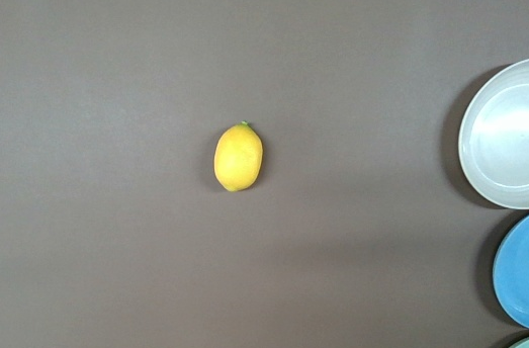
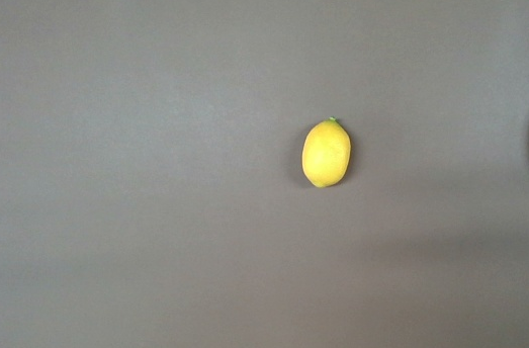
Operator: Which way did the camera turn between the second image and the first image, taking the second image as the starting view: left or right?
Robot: Right
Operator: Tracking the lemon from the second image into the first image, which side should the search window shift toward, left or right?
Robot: Left
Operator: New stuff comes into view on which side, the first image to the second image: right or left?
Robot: Left
